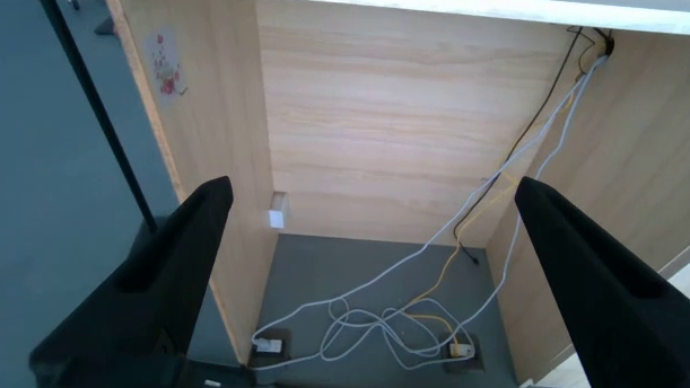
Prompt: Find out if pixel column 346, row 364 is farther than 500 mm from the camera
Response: yep

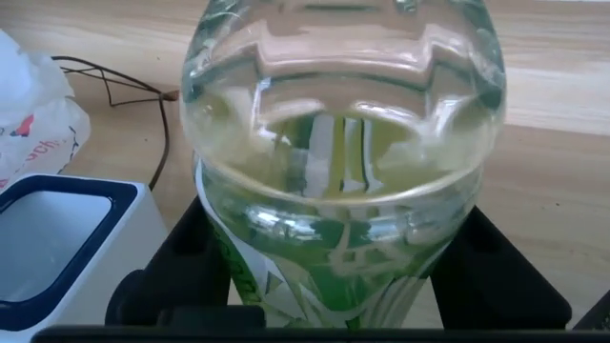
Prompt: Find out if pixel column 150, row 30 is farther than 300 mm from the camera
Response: yep

